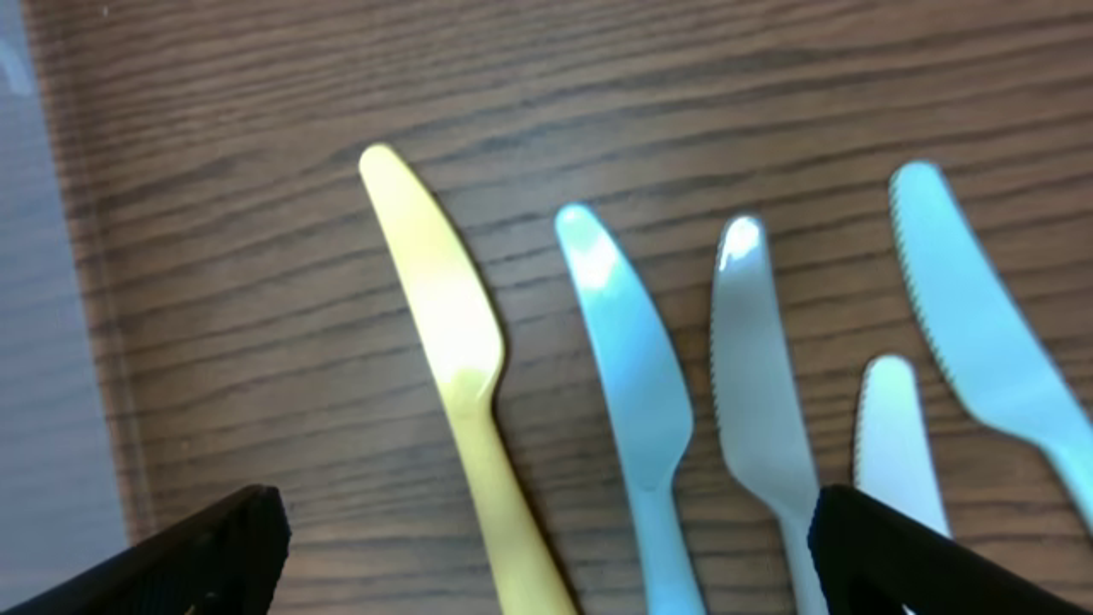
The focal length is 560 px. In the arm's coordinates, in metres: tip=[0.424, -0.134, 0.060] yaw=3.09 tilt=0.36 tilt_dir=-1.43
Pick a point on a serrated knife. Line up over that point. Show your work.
Serrated knife: at (651, 412)
Where the gripper would land: (559, 408)
Gap right in the image ≈ 0.026 m
Gap up in the image ≈ -0.001 m
Image right, in the arm's axes = (cos(yaw), sin(yaw)) = (cos(3.09), sin(3.09)) = (-0.999, 0.052)
Image up, in the arm's axes = (-sin(yaw), cos(yaw)) = (-0.052, -0.999)
Move = gap right × image right + gap up × image up = 0.026 × (-0.999, 0.052) + (-0.001) × (-0.052, -0.999) = (-0.026, 0.002) m
Goal = tip + move = (0.424, -0.134) + (-0.026, 0.002) = (0.398, -0.132) m
Distance to move = √((-0.026)² + 0.002²) = 0.026 m
Lined up already (within 0.02 m)? 0.026 ≥ 0.02, so no
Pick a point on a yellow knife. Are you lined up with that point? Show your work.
Yellow knife: at (441, 284)
Where the gripper would land: (559, 408)
Gap right in the image ≈ -0.035 m
Gap up in the image ≈ 0.035 m
Image right, in the arm's axes = (cos(yaw), sin(yaw)) = (cos(3.09), sin(3.09)) = (-0.999, 0.052)
Image up, in the arm's axes = (-sin(yaw), cos(yaw)) = (-0.052, -0.999)
Move = gap right × image right + gap up × image up = -0.035 × (-0.999, 0.052) + 0.035 × (-0.052, -0.999) = (0.033, -0.037) m
Goal = tip + move = (0.424, -0.134) + (0.033, -0.037) = (0.457, -0.171) m
Distance to move = √(0.033² + (-0.037)²) = 0.050 m
Lined up (within 0.02 m)? 0.050 ≥ 0.02, so no
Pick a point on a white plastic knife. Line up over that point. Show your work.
White plastic knife: at (894, 463)
Where the gripper would land: (559, 408)
Gap right in the image ≈ 0.093 m
Gap up in the image ≈ -0.013 m
Image right, in the arm's axes = (cos(yaw), sin(yaw)) = (cos(3.09), sin(3.09)) = (-0.999, 0.052)
Image up, in the arm's axes = (-sin(yaw), cos(yaw)) = (-0.052, -0.999)
Move = gap right × image right + gap up × image up = 0.093 × (-0.999, 0.052) + (-0.013) × (-0.052, -0.999) = (-0.092, 0.018) m
Goal = tip + move = (0.424, -0.134) + (-0.092, 0.018) = (0.332, -0.116) m
Distance to move = √((-0.092)² + 0.018²) = 0.094 m
Lined up already (within 0.02 m)? 0.094 ≥ 0.02, so no
